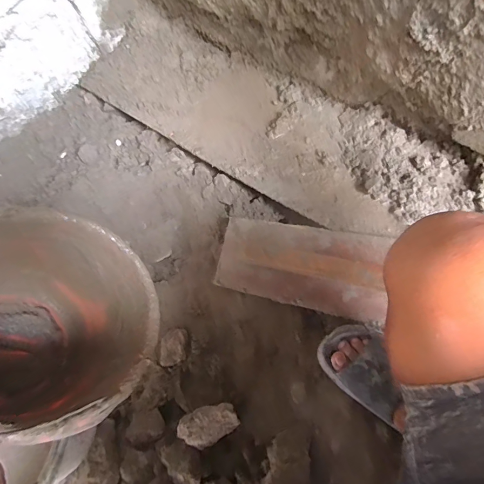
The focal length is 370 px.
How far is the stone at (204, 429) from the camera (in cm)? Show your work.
Endpoints: (178, 437), (233, 406)
Physical size: about 11.0 cm
Size in the image = sqrt((233 - 178)^2 + (437 - 406)^2) = 63 px
Depth = focal length * physical size / size in the image = 370 * 11.0 / 63 = 64.6 cm
